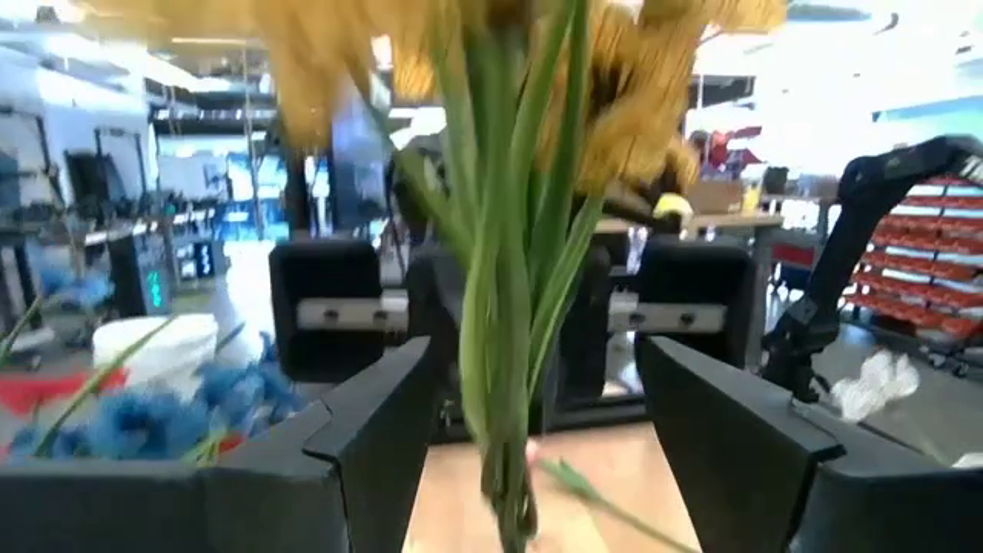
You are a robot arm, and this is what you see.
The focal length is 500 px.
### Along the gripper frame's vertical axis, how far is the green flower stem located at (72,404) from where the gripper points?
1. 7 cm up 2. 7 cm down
2. 7 cm down

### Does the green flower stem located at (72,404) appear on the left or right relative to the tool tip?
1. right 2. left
2. left

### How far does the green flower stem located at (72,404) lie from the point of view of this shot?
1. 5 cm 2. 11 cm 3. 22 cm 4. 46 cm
3. 22 cm

